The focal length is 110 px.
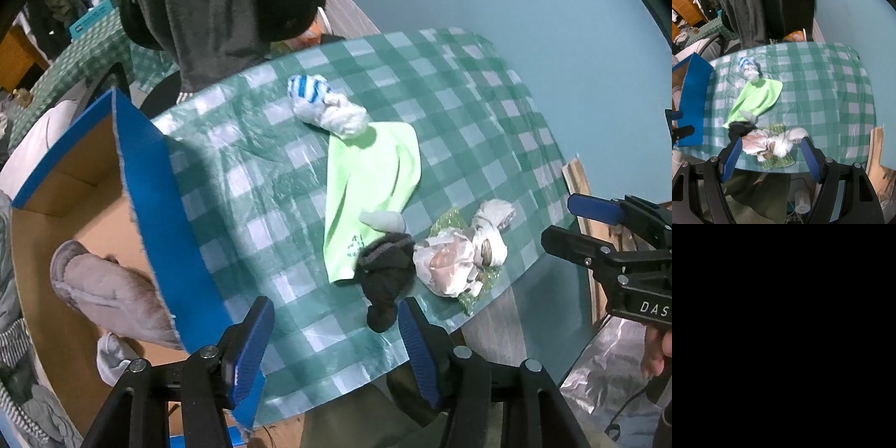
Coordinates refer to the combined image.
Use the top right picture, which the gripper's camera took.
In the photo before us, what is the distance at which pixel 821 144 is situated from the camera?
0.243 meters

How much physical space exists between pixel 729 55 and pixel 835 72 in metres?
0.375

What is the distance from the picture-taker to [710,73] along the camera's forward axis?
31.8cm

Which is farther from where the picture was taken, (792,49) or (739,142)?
(792,49)

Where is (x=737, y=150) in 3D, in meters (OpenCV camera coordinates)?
(-0.045, 0.038, 0.092)

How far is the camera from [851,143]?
23.2 centimetres

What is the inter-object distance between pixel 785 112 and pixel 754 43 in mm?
532

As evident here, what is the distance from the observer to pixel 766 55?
1.001 feet

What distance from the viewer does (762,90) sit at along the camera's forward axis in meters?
0.280

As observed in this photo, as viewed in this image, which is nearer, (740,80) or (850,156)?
(850,156)

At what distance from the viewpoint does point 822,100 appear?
0.264 meters

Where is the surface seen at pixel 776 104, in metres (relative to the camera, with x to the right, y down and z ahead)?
(-0.019, -0.018, 0.273)

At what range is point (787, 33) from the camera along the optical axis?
2.501 feet

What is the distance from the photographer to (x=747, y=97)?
28.2cm

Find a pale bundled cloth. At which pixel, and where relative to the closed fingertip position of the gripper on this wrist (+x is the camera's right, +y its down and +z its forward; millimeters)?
(772, 142), offset (-9, 26, 78)

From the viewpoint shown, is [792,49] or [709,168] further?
[792,49]

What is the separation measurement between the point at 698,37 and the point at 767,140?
1.910 metres

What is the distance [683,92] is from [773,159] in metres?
0.308
